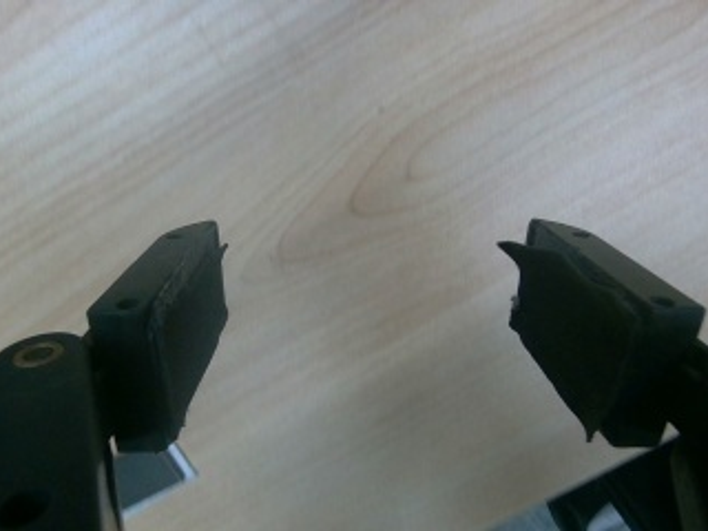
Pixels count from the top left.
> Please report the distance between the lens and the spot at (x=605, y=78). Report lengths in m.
0.154
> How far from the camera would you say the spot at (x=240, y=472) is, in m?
0.180
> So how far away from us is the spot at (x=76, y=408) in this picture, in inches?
2.4
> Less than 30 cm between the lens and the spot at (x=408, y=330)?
Yes
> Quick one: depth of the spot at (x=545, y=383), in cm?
17.1
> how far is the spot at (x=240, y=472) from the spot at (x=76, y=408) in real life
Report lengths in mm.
134
